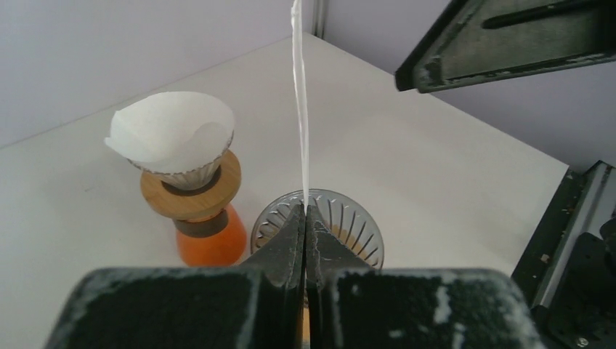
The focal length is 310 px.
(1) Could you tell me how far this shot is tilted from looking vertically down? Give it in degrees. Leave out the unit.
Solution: 42
